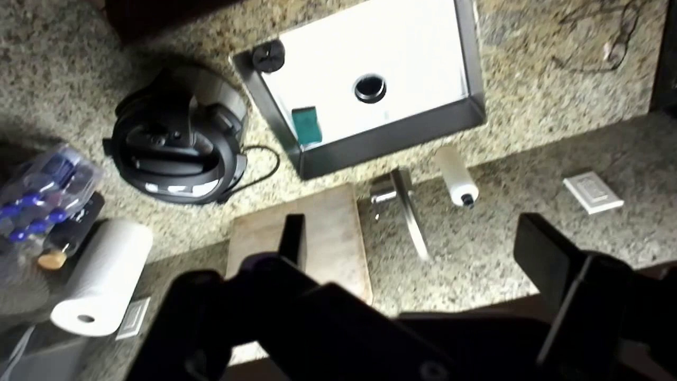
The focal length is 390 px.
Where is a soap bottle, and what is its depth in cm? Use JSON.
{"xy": [457, 177], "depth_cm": 97.2}
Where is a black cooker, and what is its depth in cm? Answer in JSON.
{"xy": [177, 143], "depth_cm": 68.8}
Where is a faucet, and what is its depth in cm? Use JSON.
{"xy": [410, 217], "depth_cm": 75.8}
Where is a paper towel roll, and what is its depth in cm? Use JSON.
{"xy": [103, 280], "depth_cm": 100.4}
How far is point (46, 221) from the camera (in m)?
0.896
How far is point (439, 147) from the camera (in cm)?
106.1
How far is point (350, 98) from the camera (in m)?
1.122
